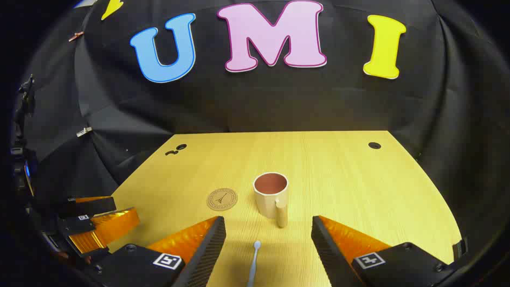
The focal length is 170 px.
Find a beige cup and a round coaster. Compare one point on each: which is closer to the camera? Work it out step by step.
Beige cup: at (270, 184), depth: about 38.4 cm
Round coaster: at (221, 200), depth: about 43.3 cm
Comparison: 38.4 < 43.3
Closer: beige cup
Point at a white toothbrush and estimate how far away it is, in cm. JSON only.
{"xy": [258, 243], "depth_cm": 30.1}
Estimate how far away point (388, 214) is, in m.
0.30
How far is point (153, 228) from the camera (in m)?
0.34
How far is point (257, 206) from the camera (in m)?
0.40
